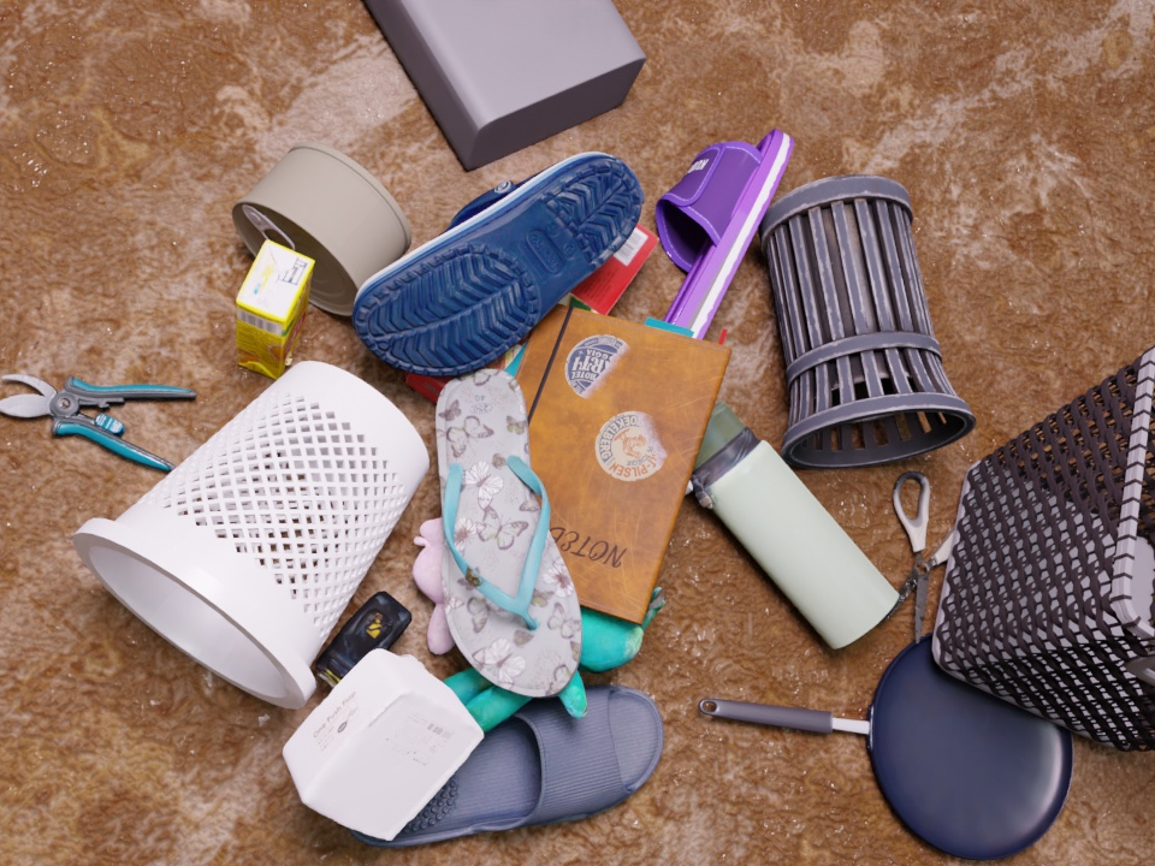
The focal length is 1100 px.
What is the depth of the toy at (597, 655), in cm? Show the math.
Edge pixels: (460, 700), (664, 598)
Actual size across the view ≈ 17.7 cm
Apparent size = √((664 - 460)² + (700 - 598)²) = 228 px
Distance = focal length · actual size / apparent size = 1100 · 17.7 / 228 = 85.4 cm
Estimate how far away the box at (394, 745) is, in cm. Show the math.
Edge pixels: (437, 678), (316, 812)
Actual size across the view ≈ 13.2 cm
Apparent size = √((437 - 316)² + (812 - 678)²) = 181 px
Distance = focal length · actual size / apparent size = 1100 · 13.2 / 181 = 80.2 cm
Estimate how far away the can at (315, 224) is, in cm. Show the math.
Edge pixels: (269, 171), (381, 270)
Actual size across the view ≈ 12.3 cm
Apparent size = √((381 - 269)² + (270 - 171)²) = 149 px
Distance = focal length · actual size / apparent size = 1100 · 12.3 / 149 = 90.8 cm
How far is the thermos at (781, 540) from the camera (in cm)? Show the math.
Edge pixels: (703, 439), (874, 627)
Actual size across the view ≈ 22.2 cm
Apparent size = √((874 - 703)² + (627 - 439)²) = 254 px
Distance = focal length · actual size / apparent size = 1100 · 22.2 / 254 = 96.1 cm
